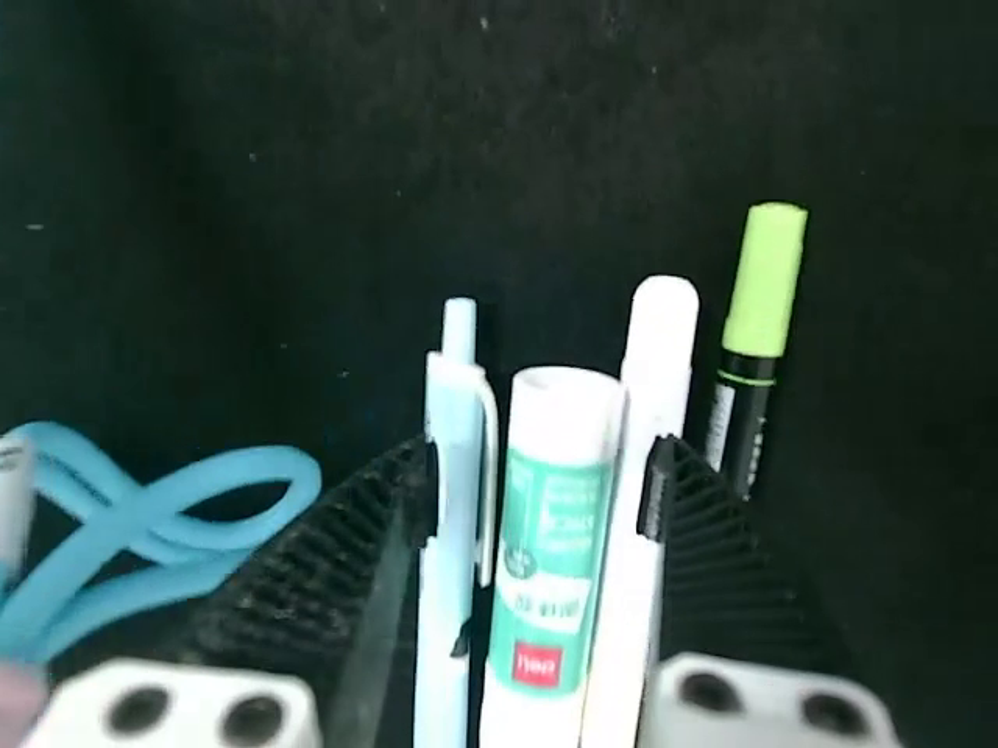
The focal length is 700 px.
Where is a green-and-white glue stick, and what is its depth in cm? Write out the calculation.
Position in the image: (554, 530)
Opposite edges: (500, 554), (602, 564)
Apparent span = √((602 − 500)² + (564 − 554)²) = 102 px
Real span ≈ 1.9 cm
Depth = focal length × real span / apparent span = 700 × 1.9 / 102 = 13.0 cm
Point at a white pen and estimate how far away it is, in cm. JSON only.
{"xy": [452, 499], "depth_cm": 13.1}
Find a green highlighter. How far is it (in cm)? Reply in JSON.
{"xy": [760, 328], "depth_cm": 13.2}
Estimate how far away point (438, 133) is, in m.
0.130
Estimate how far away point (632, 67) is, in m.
0.127
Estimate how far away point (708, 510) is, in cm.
10.9
